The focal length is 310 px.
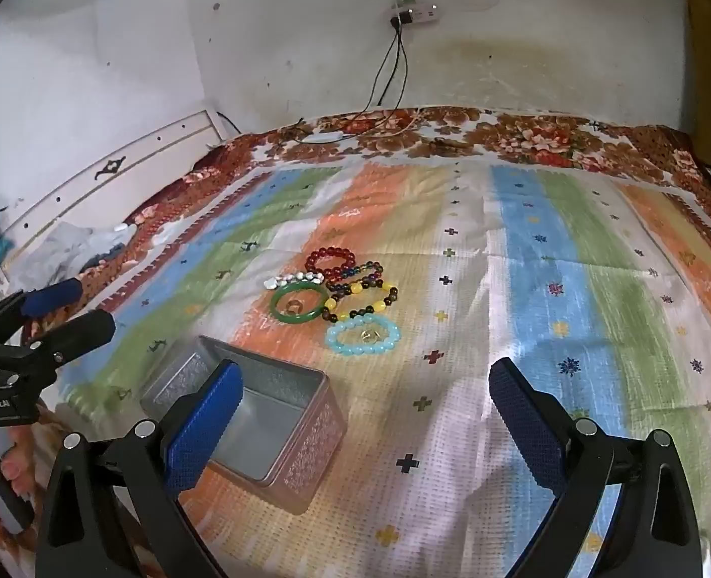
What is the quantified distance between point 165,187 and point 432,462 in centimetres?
113.9

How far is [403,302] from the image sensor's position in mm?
355

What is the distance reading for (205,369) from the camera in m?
0.266

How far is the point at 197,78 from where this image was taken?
1.057 m

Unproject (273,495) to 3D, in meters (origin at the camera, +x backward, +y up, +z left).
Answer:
(-0.152, -0.125, 0.051)

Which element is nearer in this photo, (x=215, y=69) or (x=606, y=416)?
(x=606, y=416)

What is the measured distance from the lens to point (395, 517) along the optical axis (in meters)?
0.166

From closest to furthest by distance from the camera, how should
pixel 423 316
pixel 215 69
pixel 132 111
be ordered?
pixel 423 316, pixel 132 111, pixel 215 69

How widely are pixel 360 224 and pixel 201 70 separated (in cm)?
129.3

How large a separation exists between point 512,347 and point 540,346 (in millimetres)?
32

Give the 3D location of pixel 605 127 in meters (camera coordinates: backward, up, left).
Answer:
(-0.687, 0.554, -0.853)

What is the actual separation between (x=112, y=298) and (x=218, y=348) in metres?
0.409

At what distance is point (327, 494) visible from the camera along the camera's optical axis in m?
0.192

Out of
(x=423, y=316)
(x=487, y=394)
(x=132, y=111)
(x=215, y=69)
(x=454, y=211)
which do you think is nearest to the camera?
(x=487, y=394)

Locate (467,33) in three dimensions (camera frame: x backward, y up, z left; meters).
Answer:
(-0.721, 0.855, -0.365)

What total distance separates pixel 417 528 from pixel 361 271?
1.050ft

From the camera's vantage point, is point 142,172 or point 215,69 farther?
point 215,69

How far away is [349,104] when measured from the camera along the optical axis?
103.5 centimetres

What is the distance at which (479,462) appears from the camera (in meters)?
0.193

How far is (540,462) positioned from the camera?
0.065 metres

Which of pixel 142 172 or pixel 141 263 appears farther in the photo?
pixel 142 172

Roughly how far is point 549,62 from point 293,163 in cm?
95.0

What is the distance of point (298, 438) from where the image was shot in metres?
0.170
